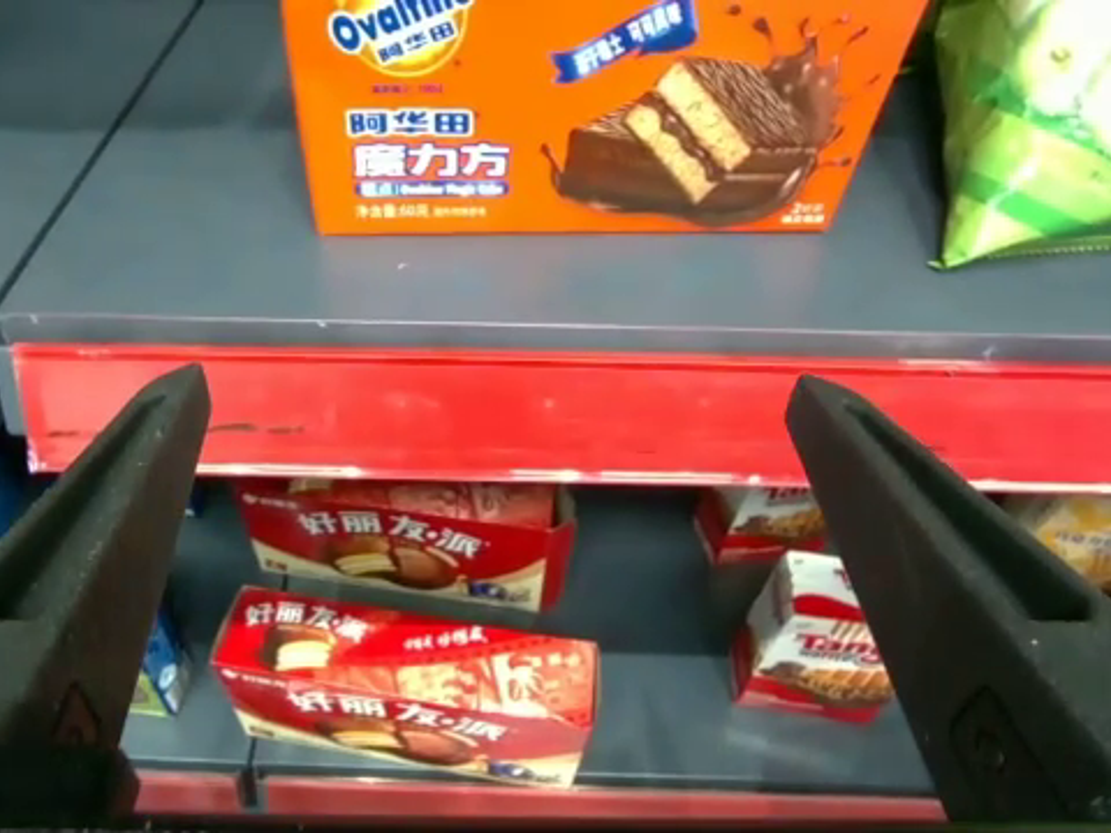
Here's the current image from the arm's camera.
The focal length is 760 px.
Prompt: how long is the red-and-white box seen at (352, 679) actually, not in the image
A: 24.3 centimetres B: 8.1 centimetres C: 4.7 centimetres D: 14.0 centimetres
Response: A

